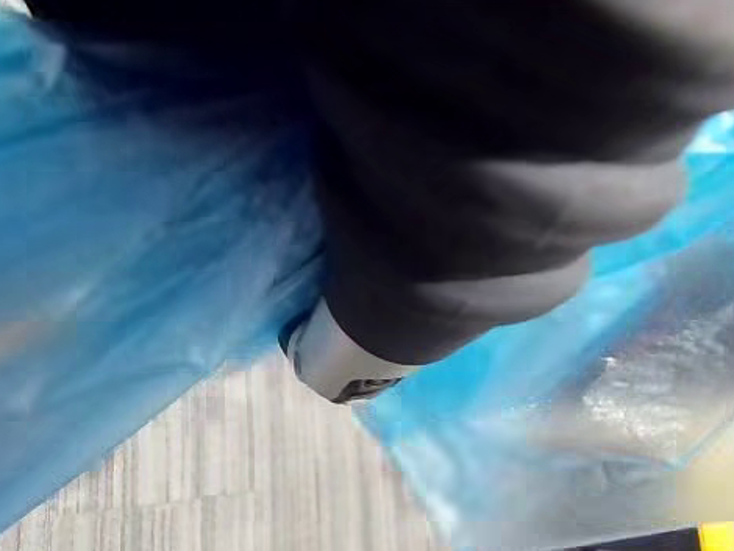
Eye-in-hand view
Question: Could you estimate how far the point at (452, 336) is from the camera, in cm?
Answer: 8.7 centimeters

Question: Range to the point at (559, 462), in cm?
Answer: 15.5 centimeters

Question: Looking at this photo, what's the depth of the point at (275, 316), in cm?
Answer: 10.8 centimeters

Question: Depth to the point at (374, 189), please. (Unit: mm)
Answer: 69 millimeters

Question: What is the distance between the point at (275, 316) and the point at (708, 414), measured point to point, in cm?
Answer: 14.2 centimeters

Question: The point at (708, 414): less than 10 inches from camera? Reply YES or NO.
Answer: YES

